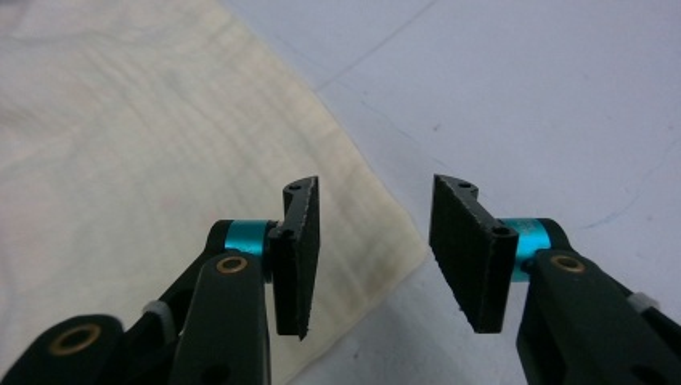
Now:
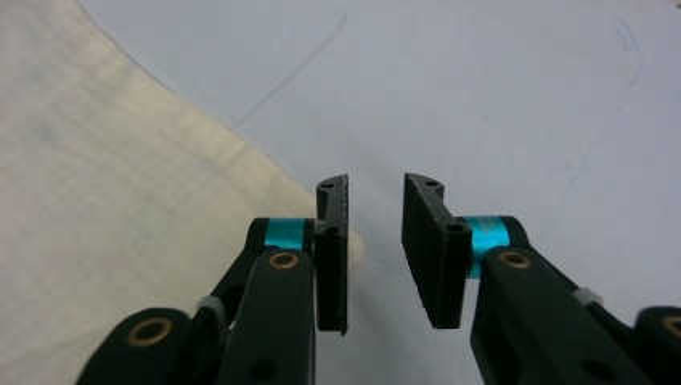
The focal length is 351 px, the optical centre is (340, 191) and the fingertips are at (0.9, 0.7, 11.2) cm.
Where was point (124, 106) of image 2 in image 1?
[243, 71]
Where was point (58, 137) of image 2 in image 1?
[184, 89]
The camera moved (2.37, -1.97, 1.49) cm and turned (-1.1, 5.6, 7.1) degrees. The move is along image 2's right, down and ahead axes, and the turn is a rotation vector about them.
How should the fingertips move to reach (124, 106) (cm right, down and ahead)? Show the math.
Same point in image 1: (243, 71)
Lens distortion: small
Without the rotation = (243, 71) rotated by (1.1, -5.6, -7.1) degrees = (189, 75)
Parallax in x = 189 - 124 = 65 px
Pixels from centre = 189 - 340 = -151 px
Depth = (focal length * move right - pixels from centre * move ahead) / parallax = (351 * 2.37 - (-151) * 1.49) / 65 = (831.87 - (-224.99)) / 65 = 1056.86 / 65 = 16.3 cm
Right of the camera = (x - centre x) * depth / focal length = (124 - 340) * 16.3 / 351 = -10.0 cm
Down from the camera = (y - centre y) * depth / focal length = (106 - 191) * 16.3 / 351 = -3.9 cm
Offset = (right, down, depth) - fingertips = (-10.0, -3.9, 16.3) - (0.9, 0.7, 11.2) = (-10.9, -4.6, 5.1) cm
Between the fingers? no
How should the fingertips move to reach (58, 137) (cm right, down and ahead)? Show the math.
Same point in image 1: (184, 89)
Lens distortion: small
Without the rotation = (184, 89) rotated by (1.1, -5.6, -7.1) degrees = (127, 100)
Parallax in x = 127 - 58 = 69 px
Pixels from centre = 127 - 340 = -213 px
Depth = (focal length * move right - pixels from centre * move ahead) / parallax = (351 * 2.37 - (-213) * 1.49) / 69 = (831.87 - (-317.37)) / 69 = 1149.24 / 69 = 16.7 cm
Right of the camera: about -13.6 cm
Down from the camera: about -2.6 cm
Offset = (right, down, depth) - fingertips = (-13.6, -2.6, 16.7) - (0.9, 0.7, 11.2) = (-14.5, -3.3, 5.5) cm
Between the fingers? no
